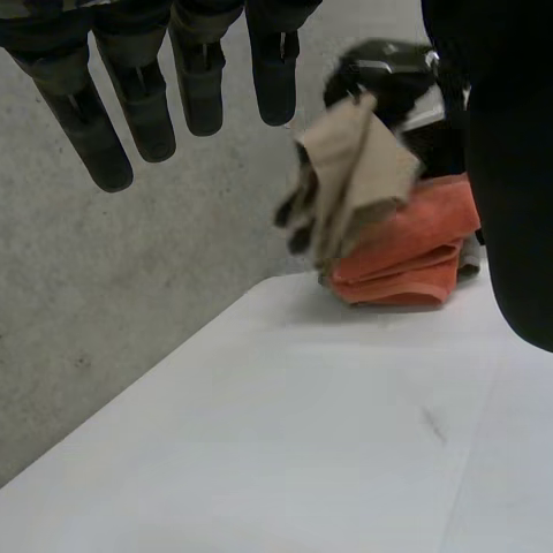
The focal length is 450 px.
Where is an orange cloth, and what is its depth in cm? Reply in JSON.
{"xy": [404, 259], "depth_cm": 59.0}
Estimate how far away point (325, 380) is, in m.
0.518
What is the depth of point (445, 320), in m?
0.544
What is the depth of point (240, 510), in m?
0.379
